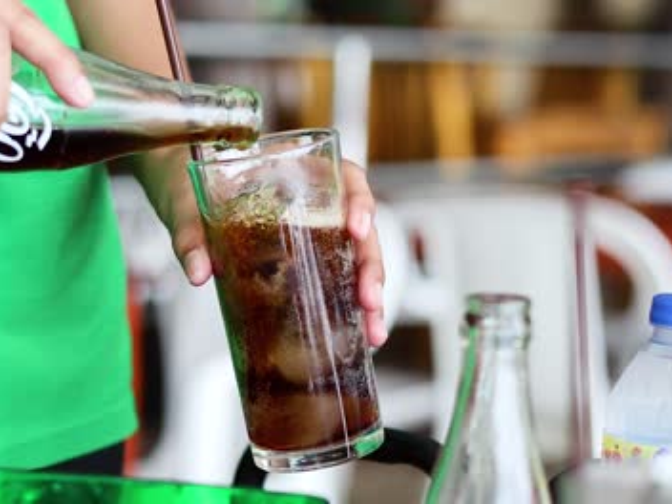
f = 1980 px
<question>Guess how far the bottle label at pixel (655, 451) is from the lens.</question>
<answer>Around 80 centimetres.</answer>
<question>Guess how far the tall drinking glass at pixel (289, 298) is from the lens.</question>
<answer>Around 84 centimetres.</answer>
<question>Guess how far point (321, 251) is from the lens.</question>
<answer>Around 85 centimetres.</answer>
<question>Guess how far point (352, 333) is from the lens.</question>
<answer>Around 85 centimetres.</answer>
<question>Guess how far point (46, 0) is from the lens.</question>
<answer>Around 105 centimetres.</answer>
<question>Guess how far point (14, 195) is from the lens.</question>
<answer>Around 103 centimetres.</answer>
